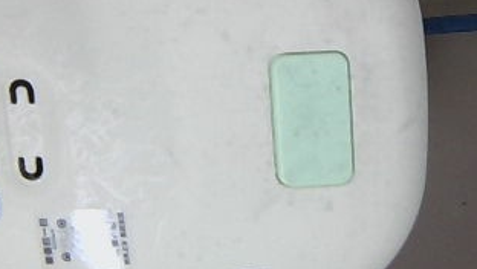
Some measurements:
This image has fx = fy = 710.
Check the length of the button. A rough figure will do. 0.04 m
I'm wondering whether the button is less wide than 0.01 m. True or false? false
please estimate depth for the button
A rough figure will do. 0.23 m
